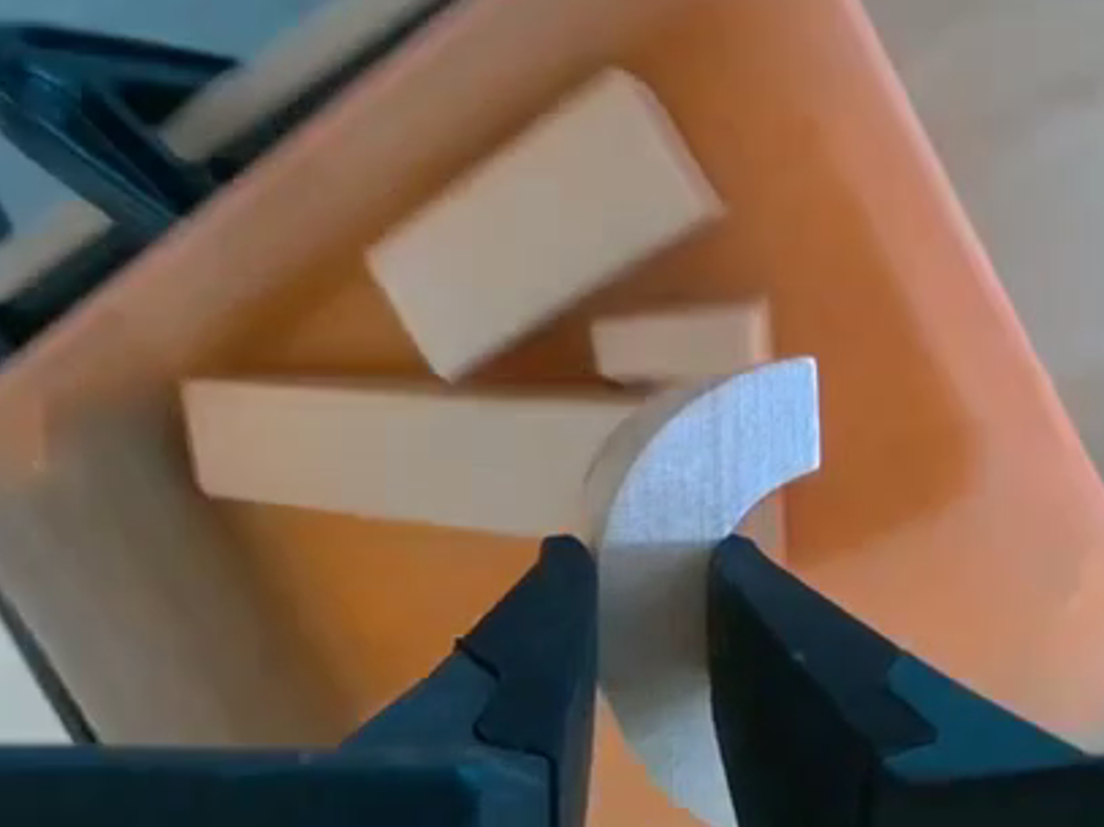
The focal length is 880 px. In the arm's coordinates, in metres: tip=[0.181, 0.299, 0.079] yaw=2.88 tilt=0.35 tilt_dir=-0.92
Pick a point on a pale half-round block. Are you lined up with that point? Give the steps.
Pale half-round block: at (701, 473)
Where the gripper would land: (647, 590)
Gap right in the image ~ 0.007 m
Gap up in the image ~ 0.016 m
Image right, in the arm's axes = (cos(yaw), sin(yaw)) = (cos(2.88), sin(2.88)) = (-0.966, 0.259)
Image up, in the arm's axes = (-sin(yaw), cos(yaw)) = (-0.259, -0.966)
Move = gap right * image right + gap up * image up = 0.007 * (-0.966, 0.259) + 0.016 * (-0.259, -0.966) = (-0.011, -0.014) m
Goal = tip + move = (0.181, 0.299) + (-0.011, -0.014) = (0.170, 0.285) m
Distance to move = sqrt((-0.011)**2 + (-0.014)**2) = 0.018 m
Lined up (within 0.02 m)? 0.018 < 0.02, so yes
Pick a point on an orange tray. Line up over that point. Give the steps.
Orange tray: at (939, 348)
Where the gripper would land: (647, 590)
Gap right in the image ~ 0.042 m
Gap up in the image ~ 0.028 m
Image right, in the arm's axes = (cos(yaw), sin(yaw)) = (cos(2.88), sin(2.88)) = (-0.966, 0.259)
Image up, in the arm's axes = (-sin(yaw), cos(yaw)) = (-0.259, -0.966)
Move = gap right * image right + gap up * image up = 0.042 * (-0.966, 0.259) + 0.028 * (-0.259, -0.966) = (-0.048, -0.016) m
Goal = tip + move = (0.181, 0.299) + (-0.048, -0.016) = (0.133, 0.283) m
Distance to move = sqrt((-0.048)**2 + (-0.016)**2) = 0.051 m
Lined up to begin with (within 0.02 m)? 0.051 >= 0.02, so no
